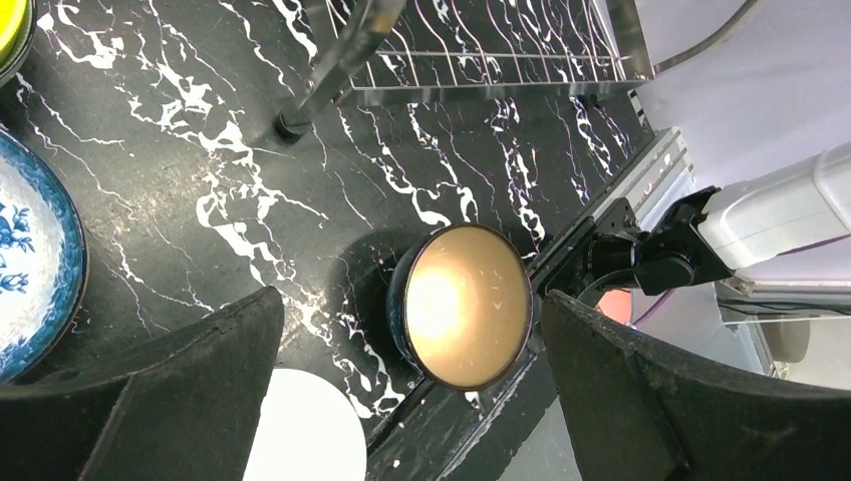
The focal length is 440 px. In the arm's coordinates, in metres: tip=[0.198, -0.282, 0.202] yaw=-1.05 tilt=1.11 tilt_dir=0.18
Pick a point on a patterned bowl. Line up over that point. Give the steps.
Patterned bowl: pixel (42, 241)
Spot straight below the gripper: (262, 298)
Error right in the image ≈ -0.112 m
Error up in the image ≈ 0.023 m
Image right, in the arm's axes = (cos(yaw), sin(yaw)) = (cos(-1.05), sin(-1.05)) = (0.498, -0.867)
Image up, in the arm's axes = (-sin(yaw), cos(yaw)) = (0.867, 0.498)
Move = error right × image right + error up × image up = -0.112 × (0.498, -0.867) + 0.023 × (0.867, 0.498) = (-0.036, 0.109) m
New position = tip + move = (0.198, -0.282) + (-0.036, 0.109) = (0.162, -0.173) m
Length of the move = √((-0.036)² + 0.109²) = 0.115 m
Lined up to begin with (within 0.02 m)? 0.115 ≥ 0.02, so no
